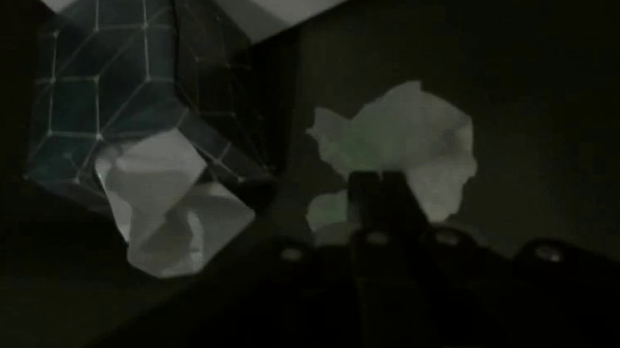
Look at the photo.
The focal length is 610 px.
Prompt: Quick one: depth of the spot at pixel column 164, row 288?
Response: About 41.7 cm.

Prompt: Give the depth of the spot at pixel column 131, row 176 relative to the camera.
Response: About 34.9 cm.

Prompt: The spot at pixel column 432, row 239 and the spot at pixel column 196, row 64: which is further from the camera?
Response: The spot at pixel column 196, row 64.

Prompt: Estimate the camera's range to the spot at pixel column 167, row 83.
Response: About 32.3 cm.

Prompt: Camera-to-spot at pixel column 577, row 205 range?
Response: About 33.5 cm.

